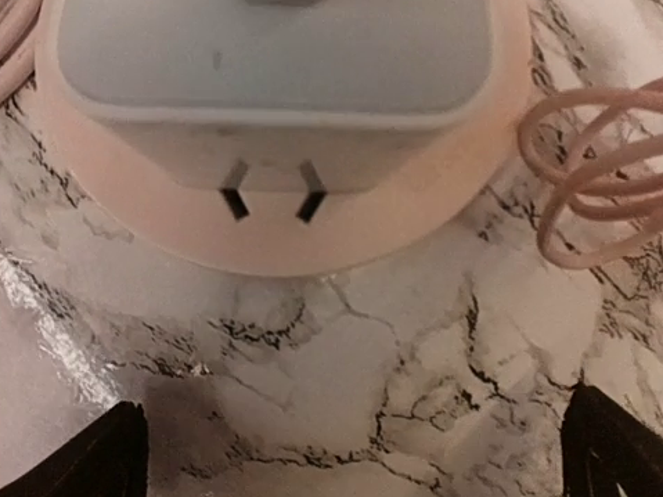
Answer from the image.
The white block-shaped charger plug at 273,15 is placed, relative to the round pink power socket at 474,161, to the left in this shot.
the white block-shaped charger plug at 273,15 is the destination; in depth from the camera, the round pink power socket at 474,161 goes closer
